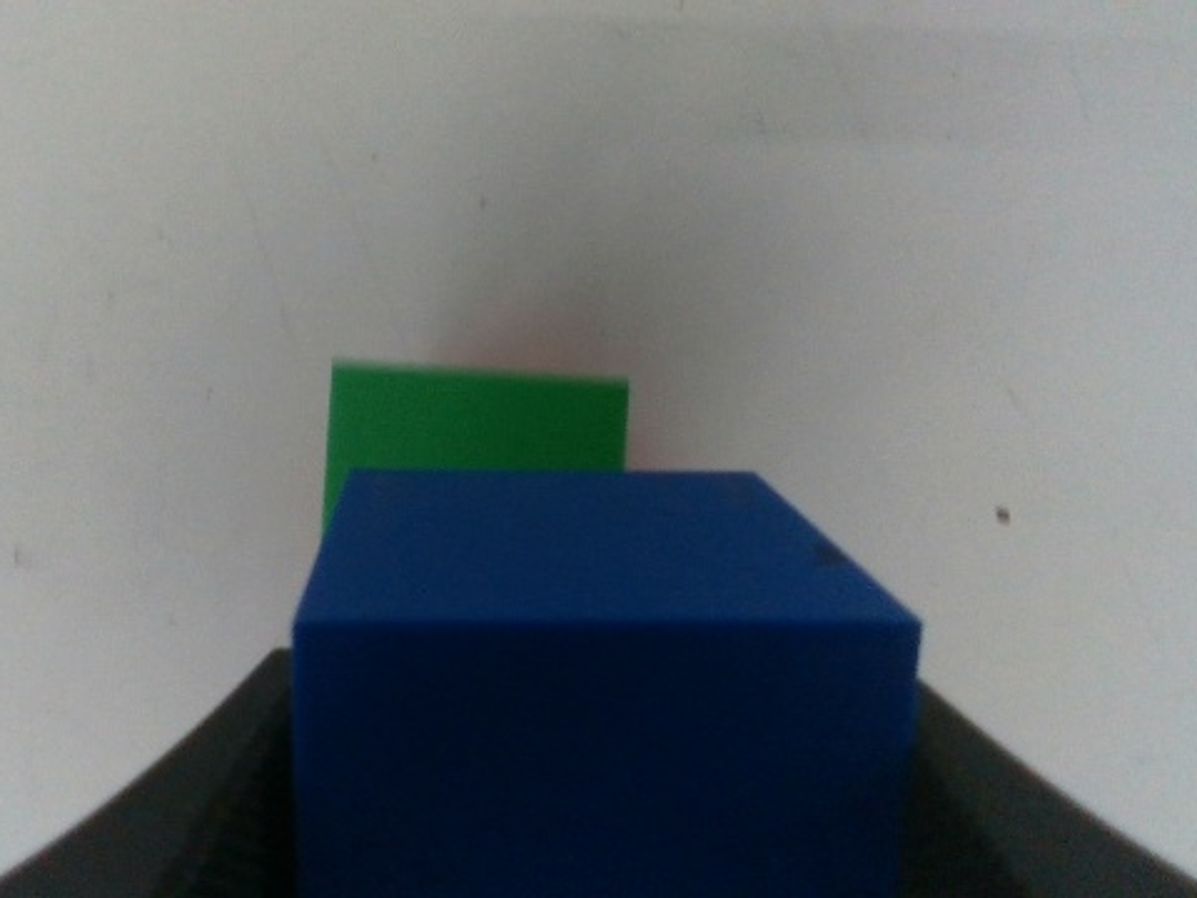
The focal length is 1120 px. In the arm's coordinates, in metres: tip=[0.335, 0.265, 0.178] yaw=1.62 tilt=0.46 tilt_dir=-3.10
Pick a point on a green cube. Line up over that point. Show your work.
Green cube: at (422, 420)
Spot straight below the gripper: (561, 759)
Error right in the picture ≈ -0.021 m
Error up in the picture ≈ 0.048 m
Picture right, in the arm's axes = (cos(yaw), sin(yaw)) = (cos(1.62), sin(1.62)) = (-0.049, 0.999)
Picture up, in the arm's axes = (-sin(yaw), cos(yaw)) = (-0.999, -0.049)
Move = error right · picture right + error up · picture up = -0.021 · (-0.049, 0.999) + 0.048 · (-0.999, -0.049) = (-0.047, -0.023) m
Target = tip + move = (0.335, 0.265) + (-0.047, -0.023) = (0.288, 0.242) m
Length of the move = √((-0.047)² + (-0.023)²) = 0.052 m
Already lined up (within 0.02 m)? 0.052 ≥ 0.02, so no
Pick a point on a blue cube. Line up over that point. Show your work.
Blue cube: at (604, 659)
Spot straight below the gripper: (561, 759)
Error right in the picture ≈ 0.003 m
Error up in the picture ≈ 0.012 m
Picture right, in the arm's axes = (cos(yaw), sin(yaw)) = (cos(1.62), sin(1.62)) = (-0.049, 0.999)
Picture up, in the arm's axes = (-sin(yaw), cos(yaw)) = (-0.999, -0.049)
Move = error right · picture right + error up · picture up = 0.003 · (-0.049, 0.999) + 0.012 · (-0.999, -0.049) = (-0.012, 0.002) m
Target = tip + move = (0.335, 0.265) + (-0.012, 0.002) = (0.323, 0.267) m
Length of the move = √((-0.012)² + 0.002²) = 0.012 m
Already lined up (within 0.02 m)? 0.012 < 0.02, so yes
